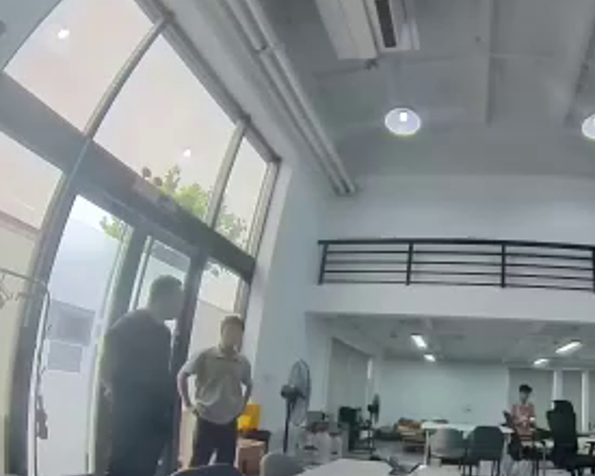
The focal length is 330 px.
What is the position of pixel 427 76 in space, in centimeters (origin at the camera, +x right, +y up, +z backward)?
(181.3, 262.8, -492.0)

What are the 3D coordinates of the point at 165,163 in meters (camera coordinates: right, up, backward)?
(-1.378, 0.798, -3.697)

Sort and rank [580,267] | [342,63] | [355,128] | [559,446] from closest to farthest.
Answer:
[559,446]
[580,267]
[342,63]
[355,128]

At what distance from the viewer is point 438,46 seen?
14.601ft

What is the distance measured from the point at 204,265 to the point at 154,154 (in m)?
1.273

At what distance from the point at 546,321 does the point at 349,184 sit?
13.230ft

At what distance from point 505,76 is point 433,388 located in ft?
19.122

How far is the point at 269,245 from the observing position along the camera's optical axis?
4790mm

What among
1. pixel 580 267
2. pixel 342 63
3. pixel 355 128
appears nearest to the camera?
pixel 580 267

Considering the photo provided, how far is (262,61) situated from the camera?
4.194 m

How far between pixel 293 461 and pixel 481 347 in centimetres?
520.1

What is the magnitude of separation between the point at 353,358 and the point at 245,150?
4525 mm

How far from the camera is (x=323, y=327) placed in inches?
225.15

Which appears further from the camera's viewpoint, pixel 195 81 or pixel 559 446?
pixel 195 81

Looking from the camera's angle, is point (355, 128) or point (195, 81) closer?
point (195, 81)

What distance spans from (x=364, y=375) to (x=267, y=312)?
11.745 feet

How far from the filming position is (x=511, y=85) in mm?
4523

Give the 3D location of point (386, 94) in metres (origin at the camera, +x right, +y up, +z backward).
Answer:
(1.305, 2.428, -5.404)

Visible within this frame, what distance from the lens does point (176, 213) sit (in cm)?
363.7

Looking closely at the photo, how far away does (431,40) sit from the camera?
4405 mm

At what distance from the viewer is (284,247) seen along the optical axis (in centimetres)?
496.8

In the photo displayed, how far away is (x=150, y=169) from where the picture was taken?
11.086 feet

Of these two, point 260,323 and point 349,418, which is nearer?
point 260,323
